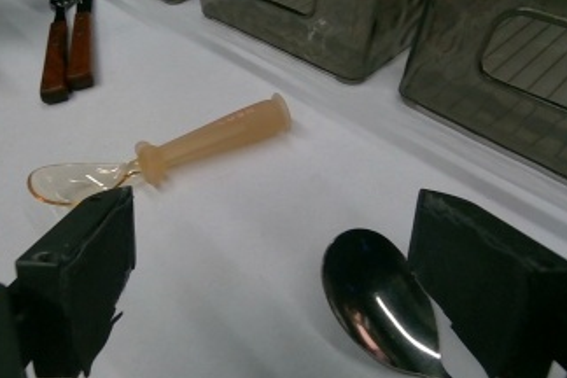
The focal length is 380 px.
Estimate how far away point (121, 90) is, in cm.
24.2
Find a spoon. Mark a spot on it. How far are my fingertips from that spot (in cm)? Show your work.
Where the fingertips would meet: at (264, 202), depth: about 11.2 cm
Spoon: at (63, 184), depth: about 18.8 cm
Forward = object depth - fingertip depth = 18.8 - 11.2 = 7.6 cm
Right of the fingertips: about -9.3 cm
Down from the fingertips: about -0.4 cm
Distance = sqrt(forward^2 + right^2 + down^2) = sqrt(7.6^2 + (-9.3)^2 + (-0.4)^2) = 12.0 cm
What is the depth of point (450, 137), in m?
0.19
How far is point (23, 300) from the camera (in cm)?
6.3
